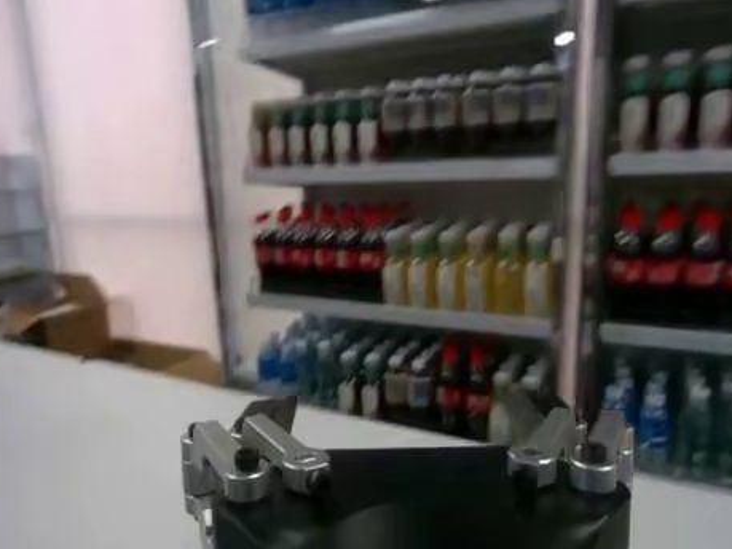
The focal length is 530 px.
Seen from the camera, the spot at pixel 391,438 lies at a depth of 19.7 inches.
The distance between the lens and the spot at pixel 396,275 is 38.5 inches.
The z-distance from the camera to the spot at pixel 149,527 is 15.7 inches.
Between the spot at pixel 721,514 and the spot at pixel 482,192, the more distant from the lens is the spot at pixel 482,192.
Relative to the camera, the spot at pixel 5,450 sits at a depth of 20.0 inches.
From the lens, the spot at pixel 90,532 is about 15.6 inches away.
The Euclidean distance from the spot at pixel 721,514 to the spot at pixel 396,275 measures 26.0 inches.
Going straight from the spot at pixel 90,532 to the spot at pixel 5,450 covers 7.0 inches.
